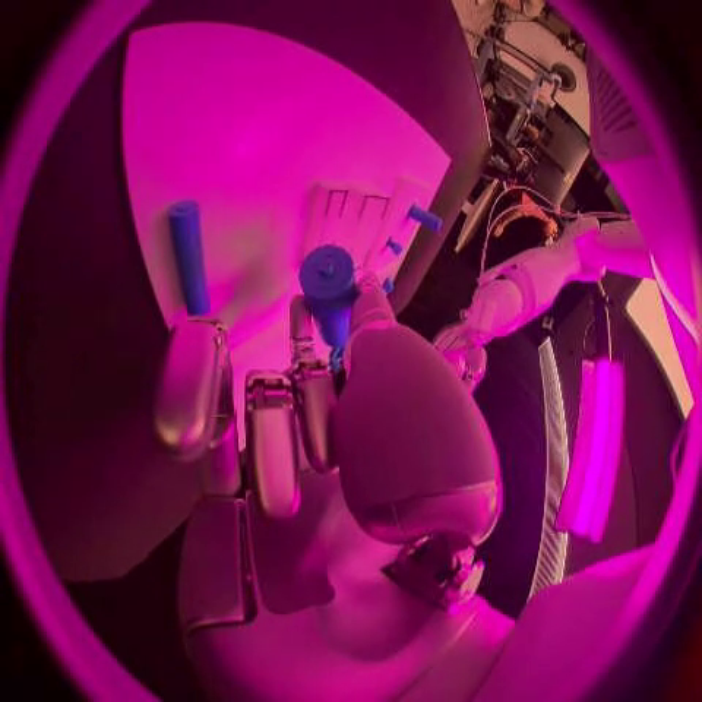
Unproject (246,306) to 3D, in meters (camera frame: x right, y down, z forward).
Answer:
(-0.076, -0.027, 0.139)

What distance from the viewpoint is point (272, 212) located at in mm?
109

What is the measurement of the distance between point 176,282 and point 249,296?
5.8cm

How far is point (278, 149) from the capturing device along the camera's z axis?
0.084 m

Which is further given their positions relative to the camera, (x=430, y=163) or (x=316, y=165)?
(x=430, y=163)

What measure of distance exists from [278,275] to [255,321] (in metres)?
0.037

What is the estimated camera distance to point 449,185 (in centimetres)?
31.7

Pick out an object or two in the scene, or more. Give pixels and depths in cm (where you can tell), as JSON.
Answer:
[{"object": "longer blue rod", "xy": [186, 259], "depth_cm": 7.0}, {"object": "short blue cylinder", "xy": [326, 277]}]

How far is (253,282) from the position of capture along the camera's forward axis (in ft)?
0.431

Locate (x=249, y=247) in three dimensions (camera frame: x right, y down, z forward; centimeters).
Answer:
(-6.2, -5.3, 11.1)

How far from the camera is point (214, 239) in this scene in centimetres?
8.8

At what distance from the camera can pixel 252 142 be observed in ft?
0.234

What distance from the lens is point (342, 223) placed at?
14.6 cm

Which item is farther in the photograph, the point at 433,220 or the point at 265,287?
the point at 433,220

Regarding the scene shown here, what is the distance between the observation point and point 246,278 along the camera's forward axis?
124 millimetres

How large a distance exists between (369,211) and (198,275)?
0.137 meters

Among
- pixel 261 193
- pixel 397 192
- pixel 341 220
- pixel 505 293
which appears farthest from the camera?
pixel 505 293

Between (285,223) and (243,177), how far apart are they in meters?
0.043
